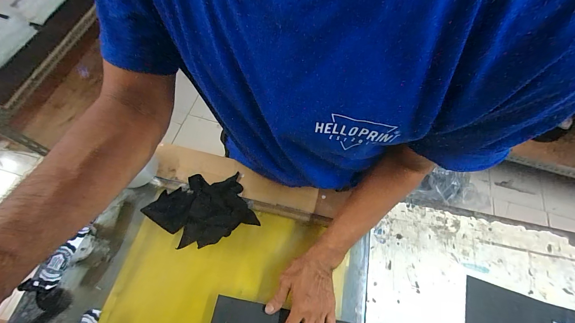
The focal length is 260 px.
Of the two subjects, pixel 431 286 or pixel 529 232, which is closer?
pixel 431 286

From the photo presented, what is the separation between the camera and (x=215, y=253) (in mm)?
530

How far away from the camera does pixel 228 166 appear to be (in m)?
0.549

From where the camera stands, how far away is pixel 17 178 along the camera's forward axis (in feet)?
5.759

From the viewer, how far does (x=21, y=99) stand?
0.946 meters

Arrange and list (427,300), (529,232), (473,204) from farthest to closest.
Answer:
(473,204), (529,232), (427,300)

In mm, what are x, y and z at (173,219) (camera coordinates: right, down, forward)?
(-218, 110, 491)

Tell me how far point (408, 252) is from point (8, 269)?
55.1 centimetres

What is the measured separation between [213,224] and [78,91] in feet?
4.798

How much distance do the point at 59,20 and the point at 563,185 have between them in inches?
102.58

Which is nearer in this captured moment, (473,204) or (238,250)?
(238,250)

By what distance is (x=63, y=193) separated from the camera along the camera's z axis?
0.219m

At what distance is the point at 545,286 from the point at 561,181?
1.375 metres

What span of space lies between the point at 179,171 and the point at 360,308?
43.5cm

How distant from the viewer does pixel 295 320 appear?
0.415 metres

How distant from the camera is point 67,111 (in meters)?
1.350

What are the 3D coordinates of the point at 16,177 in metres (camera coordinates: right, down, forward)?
(-1.838, 0.112, 1.753)

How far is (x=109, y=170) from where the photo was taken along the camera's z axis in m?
0.262

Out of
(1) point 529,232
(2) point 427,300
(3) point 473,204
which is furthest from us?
(3) point 473,204

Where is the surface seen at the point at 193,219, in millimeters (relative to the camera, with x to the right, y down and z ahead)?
(-176, 108, 485)

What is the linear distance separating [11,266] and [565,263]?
0.830 metres

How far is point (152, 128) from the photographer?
315 mm

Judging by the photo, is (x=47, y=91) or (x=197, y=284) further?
(x=47, y=91)
